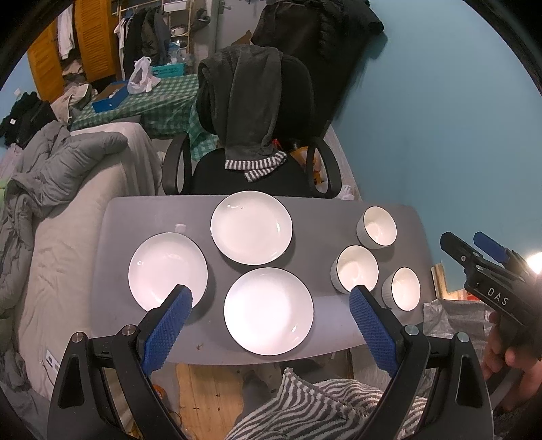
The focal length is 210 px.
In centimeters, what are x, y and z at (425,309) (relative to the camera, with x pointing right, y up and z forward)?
(41.9, -21.9, 40.3)

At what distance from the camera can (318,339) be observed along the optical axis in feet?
1.18

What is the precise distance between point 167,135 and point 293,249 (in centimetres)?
135.4

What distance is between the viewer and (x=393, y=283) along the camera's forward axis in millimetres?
406

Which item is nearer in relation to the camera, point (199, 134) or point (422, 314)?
point (422, 314)

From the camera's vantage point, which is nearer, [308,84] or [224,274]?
[224,274]

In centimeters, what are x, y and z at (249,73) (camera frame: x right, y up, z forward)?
(-6.2, 49.3, 53.3)

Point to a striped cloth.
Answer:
(315, 406)

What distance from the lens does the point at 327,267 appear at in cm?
42.7

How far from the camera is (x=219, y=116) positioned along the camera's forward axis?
63.6 centimetres

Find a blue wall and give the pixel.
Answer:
[440, 118]

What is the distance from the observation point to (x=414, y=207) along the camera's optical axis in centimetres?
57.2

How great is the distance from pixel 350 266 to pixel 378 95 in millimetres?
714

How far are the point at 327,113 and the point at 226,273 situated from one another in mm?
1020

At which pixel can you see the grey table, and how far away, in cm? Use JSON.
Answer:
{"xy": [315, 217], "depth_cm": 47.5}

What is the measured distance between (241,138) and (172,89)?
2.988 ft

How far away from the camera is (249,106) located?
0.63 metres

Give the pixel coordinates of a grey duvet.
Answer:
[64,190]

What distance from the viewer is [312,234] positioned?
1.495 ft

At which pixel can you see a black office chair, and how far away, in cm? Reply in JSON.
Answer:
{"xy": [239, 181], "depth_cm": 72.9}

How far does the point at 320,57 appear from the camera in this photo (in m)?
0.66

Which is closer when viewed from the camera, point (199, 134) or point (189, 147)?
point (189, 147)
